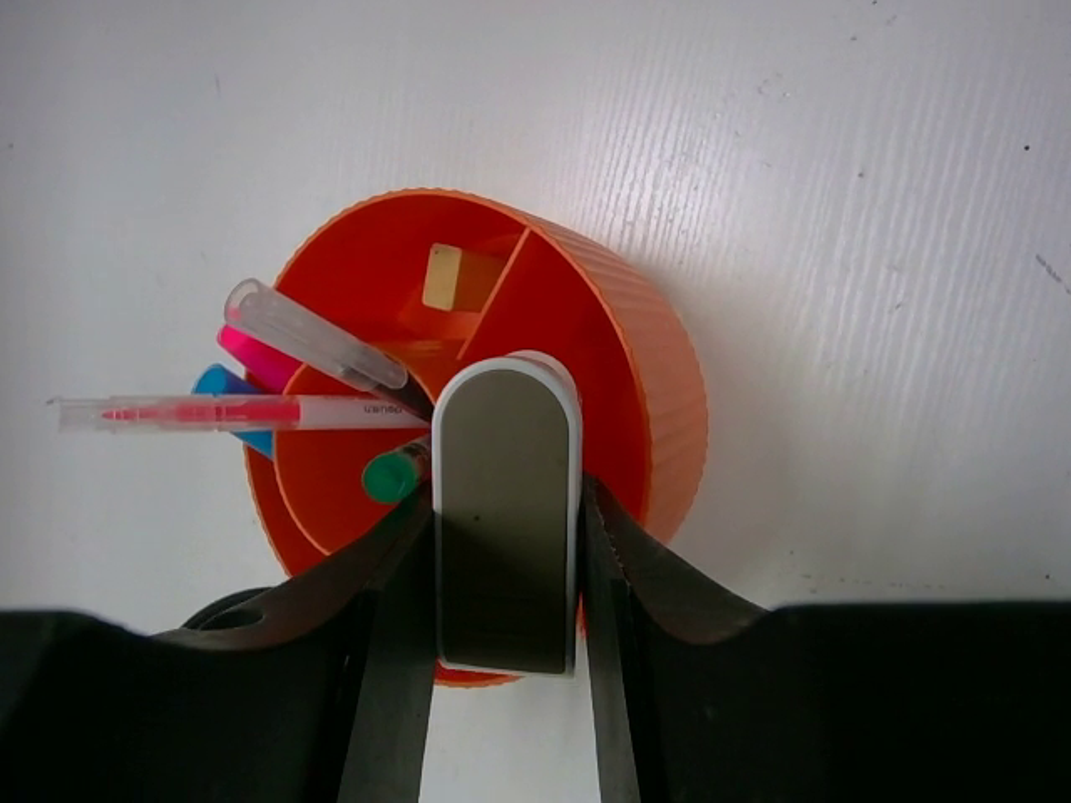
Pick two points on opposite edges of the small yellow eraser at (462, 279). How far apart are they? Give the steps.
True size ≈ 2.0 cm
Edges: (456, 311), (468, 252)
Apparent size = sqrt((468 - 456)^2 + (311 - 252)^2) = 60 px
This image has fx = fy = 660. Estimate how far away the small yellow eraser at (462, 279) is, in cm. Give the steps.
Distance = focal length * true size / apparent size = 660 * 2.0 / 60 = 22.0 cm
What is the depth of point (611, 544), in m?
0.102
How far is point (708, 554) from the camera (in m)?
0.258
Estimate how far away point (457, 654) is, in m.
0.128
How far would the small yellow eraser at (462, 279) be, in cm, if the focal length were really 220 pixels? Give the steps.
Distance = focal length * true size / apparent size = 220 * 2.0 / 60 = 7.3 cm
